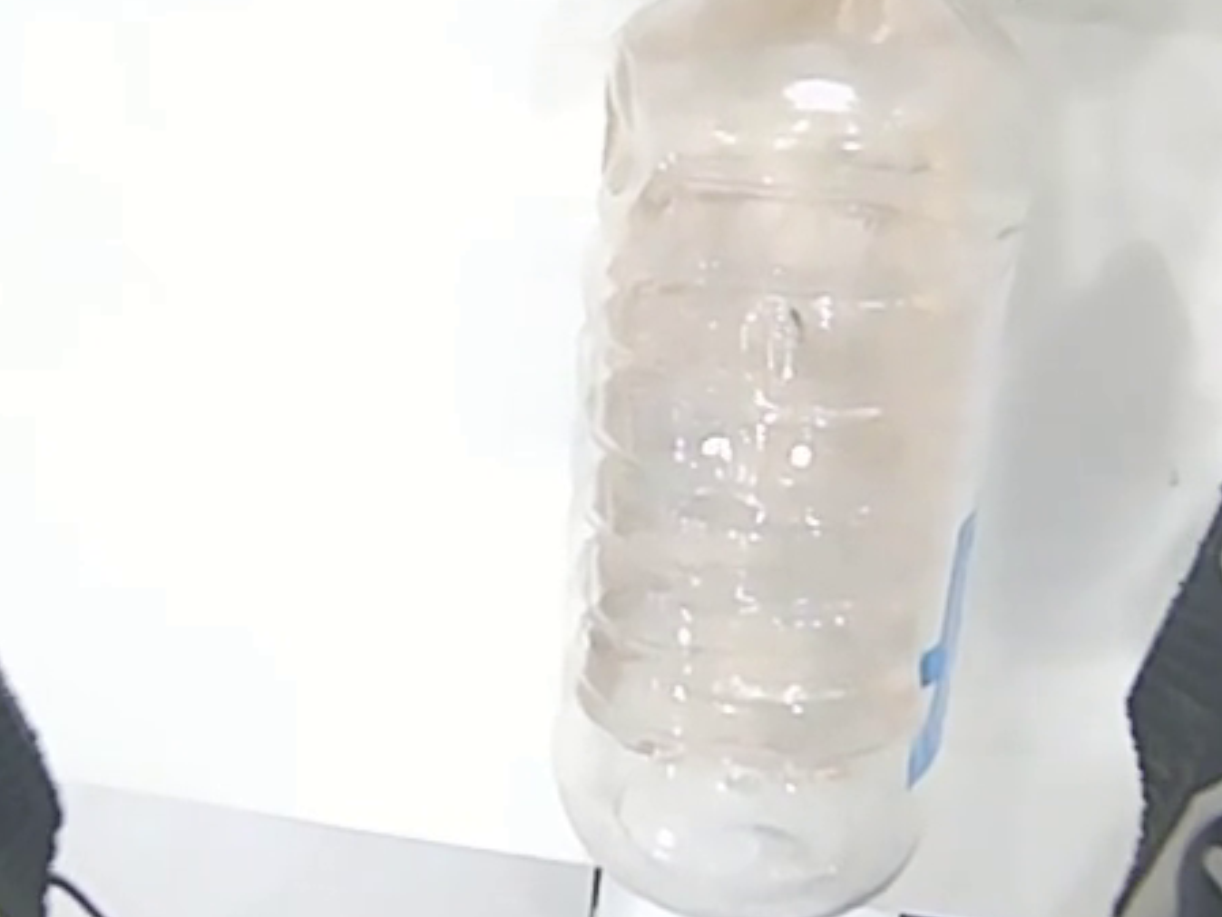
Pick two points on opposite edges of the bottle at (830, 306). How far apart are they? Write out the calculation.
Actual span ≈ 5.8 cm
Edge pixels: (596, 285), (997, 322)
Span in pixels = √((997 − 596)² + (322 − 285)²) = 403 px
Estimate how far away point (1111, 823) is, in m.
0.273
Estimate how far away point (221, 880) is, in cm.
119.8
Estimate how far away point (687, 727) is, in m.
0.201
